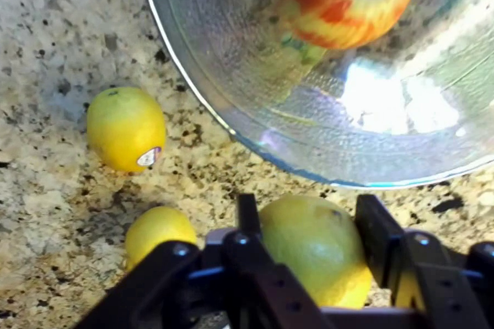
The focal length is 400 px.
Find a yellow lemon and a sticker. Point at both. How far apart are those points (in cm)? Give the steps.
Yellow lemon: pixel (125, 129), depth: about 27.8 cm
Sticker: pixel (148, 158), depth: about 29.9 cm
Offset across the image: about 2.1 cm
Depth offset = 29.9 - 27.8 = 2.1 cm
Distance = sqrt(offset across the image^2 + depth offset^2) = sqrt(2.1^2 + 2.1^2) = 3.0 cm
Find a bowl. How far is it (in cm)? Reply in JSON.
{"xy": [393, 113], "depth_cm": 30.6}
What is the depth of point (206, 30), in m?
0.23
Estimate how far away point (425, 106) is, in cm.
30.5
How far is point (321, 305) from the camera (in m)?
0.15
